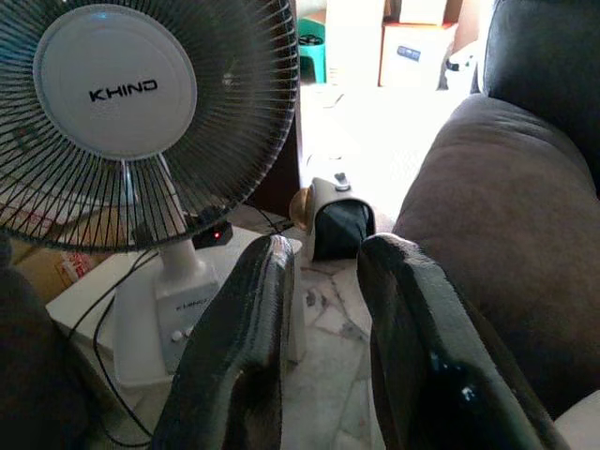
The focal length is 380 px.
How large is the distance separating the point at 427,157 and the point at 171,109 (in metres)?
0.463

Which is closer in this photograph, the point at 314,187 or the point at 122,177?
the point at 122,177

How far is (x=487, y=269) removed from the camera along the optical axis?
36.8cm

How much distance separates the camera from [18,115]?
30.3 cm

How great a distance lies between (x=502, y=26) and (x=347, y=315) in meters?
0.780

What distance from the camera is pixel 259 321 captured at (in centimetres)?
6.4

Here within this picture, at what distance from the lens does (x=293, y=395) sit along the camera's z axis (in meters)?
0.903

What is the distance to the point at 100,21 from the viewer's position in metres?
0.258

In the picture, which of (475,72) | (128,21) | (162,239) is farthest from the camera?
(475,72)

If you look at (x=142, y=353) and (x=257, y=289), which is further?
(x=142, y=353)

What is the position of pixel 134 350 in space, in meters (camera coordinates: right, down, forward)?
(-0.244, 0.181, 0.544)

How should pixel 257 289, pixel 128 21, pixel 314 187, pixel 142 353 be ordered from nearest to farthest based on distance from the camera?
pixel 257 289 → pixel 128 21 → pixel 142 353 → pixel 314 187

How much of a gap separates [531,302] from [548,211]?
149 millimetres

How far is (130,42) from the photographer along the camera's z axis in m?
0.266

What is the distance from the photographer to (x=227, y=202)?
1.427ft

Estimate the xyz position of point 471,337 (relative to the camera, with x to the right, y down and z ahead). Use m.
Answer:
(0.027, 0.018, 0.060)

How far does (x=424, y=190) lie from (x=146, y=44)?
1.199 ft

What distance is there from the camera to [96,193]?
0.354m

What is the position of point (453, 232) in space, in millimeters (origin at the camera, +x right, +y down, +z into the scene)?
(160, 8, 407)

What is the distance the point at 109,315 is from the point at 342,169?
2.736 feet

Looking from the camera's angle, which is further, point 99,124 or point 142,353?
point 142,353

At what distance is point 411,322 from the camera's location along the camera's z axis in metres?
0.065

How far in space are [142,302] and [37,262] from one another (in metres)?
0.274
